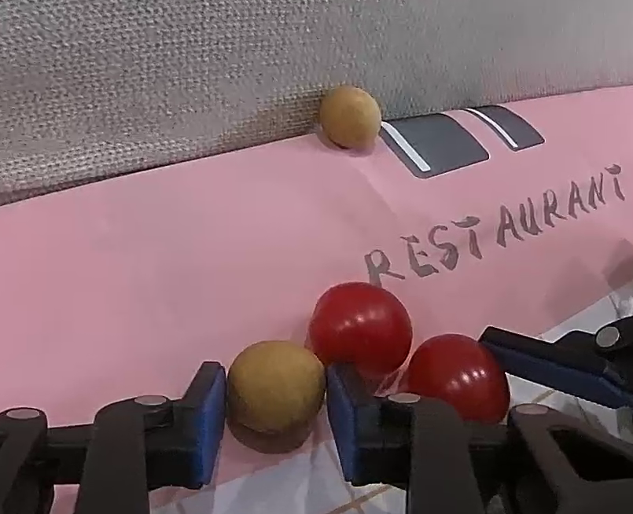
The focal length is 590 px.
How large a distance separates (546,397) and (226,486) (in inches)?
4.46

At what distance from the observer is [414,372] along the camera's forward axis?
168 mm

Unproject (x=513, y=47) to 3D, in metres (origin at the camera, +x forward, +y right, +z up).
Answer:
(0.282, 0.104, 0.108)

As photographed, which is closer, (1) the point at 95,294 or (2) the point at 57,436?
(2) the point at 57,436

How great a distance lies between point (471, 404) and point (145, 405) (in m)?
0.095

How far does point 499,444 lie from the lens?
0.301 ft

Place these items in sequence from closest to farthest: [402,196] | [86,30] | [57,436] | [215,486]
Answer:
[57,436] → [215,486] → [86,30] → [402,196]

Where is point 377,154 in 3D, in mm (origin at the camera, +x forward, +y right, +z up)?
(250, 27, 44)

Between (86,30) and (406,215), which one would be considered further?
(406,215)

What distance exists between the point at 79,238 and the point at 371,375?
0.363ft

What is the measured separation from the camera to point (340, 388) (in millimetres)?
129

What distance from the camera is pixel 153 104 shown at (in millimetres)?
209

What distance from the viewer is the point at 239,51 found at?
0.212 meters

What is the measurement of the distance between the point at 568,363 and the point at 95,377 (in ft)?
0.443

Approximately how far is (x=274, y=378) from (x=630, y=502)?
9.5 centimetres

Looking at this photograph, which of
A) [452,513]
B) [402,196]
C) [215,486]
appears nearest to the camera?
[452,513]

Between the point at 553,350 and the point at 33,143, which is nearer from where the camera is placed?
the point at 553,350

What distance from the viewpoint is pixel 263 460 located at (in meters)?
0.162

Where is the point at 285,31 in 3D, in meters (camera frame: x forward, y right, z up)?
(0.217, -0.011, 0.087)

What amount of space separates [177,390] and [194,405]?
2.37 inches

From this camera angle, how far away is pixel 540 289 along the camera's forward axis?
0.720 feet

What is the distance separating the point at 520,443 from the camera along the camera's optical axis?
8.8 cm

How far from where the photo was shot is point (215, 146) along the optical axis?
0.772 ft
